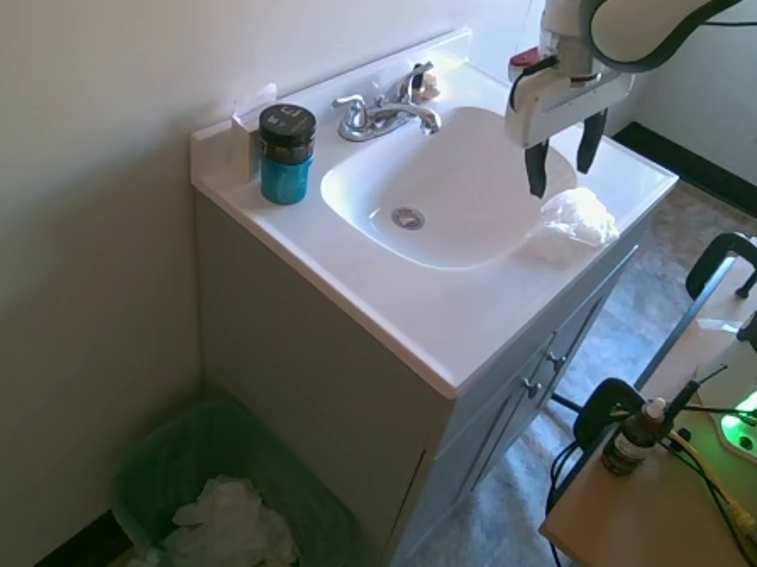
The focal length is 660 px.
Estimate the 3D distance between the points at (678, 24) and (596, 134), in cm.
29.3
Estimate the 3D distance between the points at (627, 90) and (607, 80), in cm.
4.8
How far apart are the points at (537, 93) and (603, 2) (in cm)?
15.4
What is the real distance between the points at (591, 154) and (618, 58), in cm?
27.8
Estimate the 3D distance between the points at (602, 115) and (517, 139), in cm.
15.5
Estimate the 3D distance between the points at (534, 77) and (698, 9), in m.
0.205
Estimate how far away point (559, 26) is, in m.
0.726
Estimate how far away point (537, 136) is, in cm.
78.0
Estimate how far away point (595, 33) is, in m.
0.618
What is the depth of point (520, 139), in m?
0.768
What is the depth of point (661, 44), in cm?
59.3
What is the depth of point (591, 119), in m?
0.850
